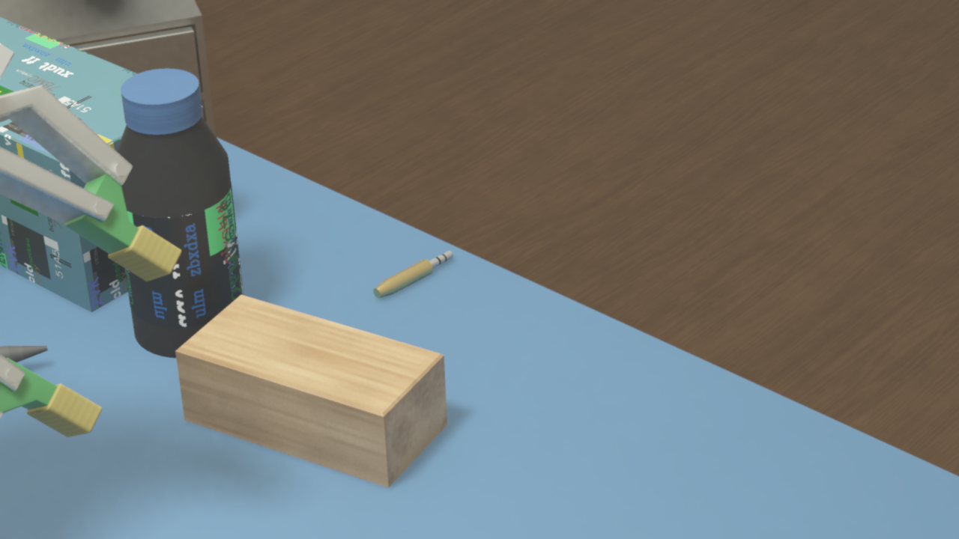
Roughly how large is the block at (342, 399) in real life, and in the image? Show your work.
Actual span ~ 10.5 cm
Endpoints: (176, 350), (442, 429)
Span in pixels = sqrt((442 - 176)**2 + (429 - 350)**2) = 277 px
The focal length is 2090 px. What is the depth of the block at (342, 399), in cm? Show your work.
Distance = focal length * actual span / span in pixels = 2090 * 10.5 / 277 = 79.2 cm
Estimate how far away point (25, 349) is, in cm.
83.6
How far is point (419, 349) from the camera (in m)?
0.787
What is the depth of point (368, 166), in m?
2.873
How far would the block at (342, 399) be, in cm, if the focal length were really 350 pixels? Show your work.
Distance = focal length * actual span / span in pixels = 350 * 10.5 / 277 = 13.3 cm
